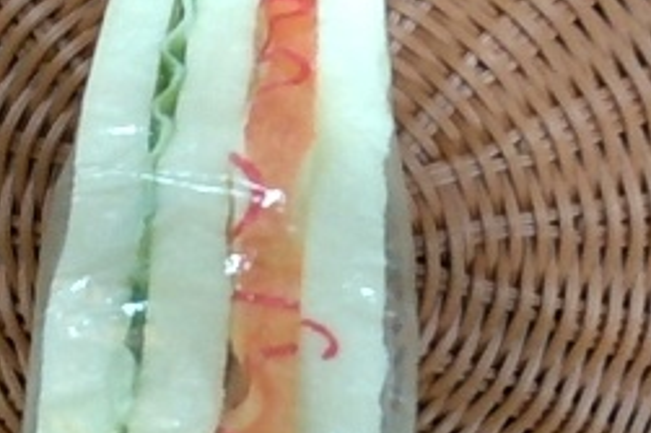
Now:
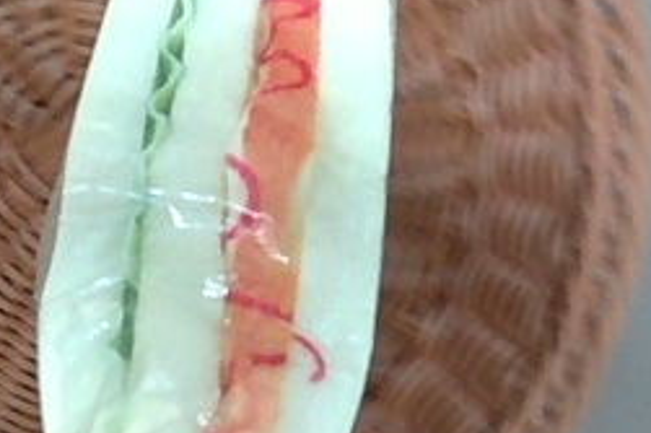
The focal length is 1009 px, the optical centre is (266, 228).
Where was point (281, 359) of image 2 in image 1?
moved
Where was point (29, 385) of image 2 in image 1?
out of view
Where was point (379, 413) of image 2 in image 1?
out of view
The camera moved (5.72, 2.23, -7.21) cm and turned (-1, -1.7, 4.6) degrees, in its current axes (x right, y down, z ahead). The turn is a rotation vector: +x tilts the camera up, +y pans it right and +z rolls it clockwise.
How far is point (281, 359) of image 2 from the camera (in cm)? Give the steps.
Match in image 1: it moved, so can't triangulate
Depth ≈ 13.9 cm
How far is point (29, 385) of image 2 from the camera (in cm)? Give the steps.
Match in image 1: out of view, so can't triangulate
Depth ≈ 31.3 cm
